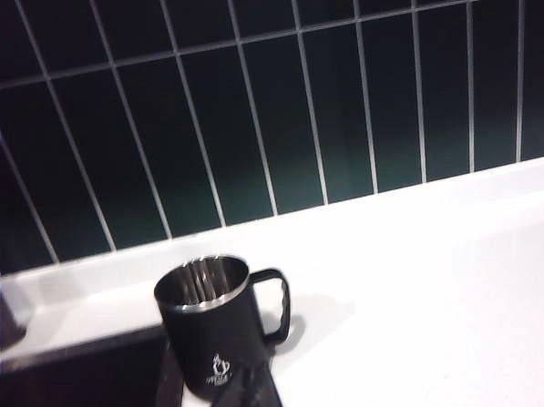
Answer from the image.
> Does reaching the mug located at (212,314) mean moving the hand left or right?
left
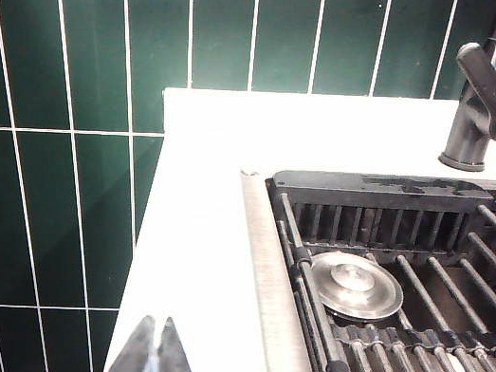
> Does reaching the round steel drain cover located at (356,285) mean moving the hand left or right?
right
